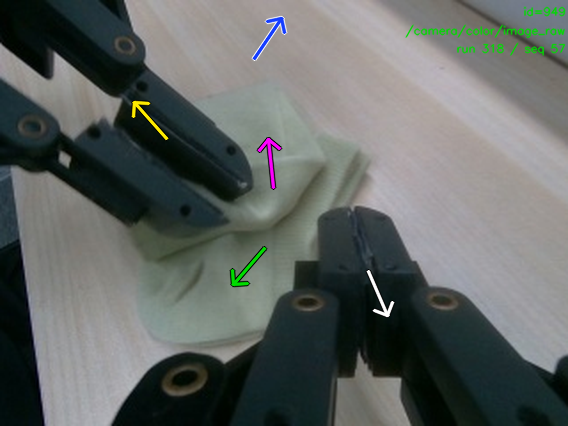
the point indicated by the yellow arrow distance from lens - 110 millimeters.
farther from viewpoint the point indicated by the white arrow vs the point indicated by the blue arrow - The point indicated by the blue arrow.
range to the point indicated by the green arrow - 146 millimeters.
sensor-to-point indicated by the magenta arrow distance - 161 millimeters.
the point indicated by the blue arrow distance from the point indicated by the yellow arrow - 150 millimeters.
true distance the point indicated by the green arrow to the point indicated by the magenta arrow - 60 millimeters.
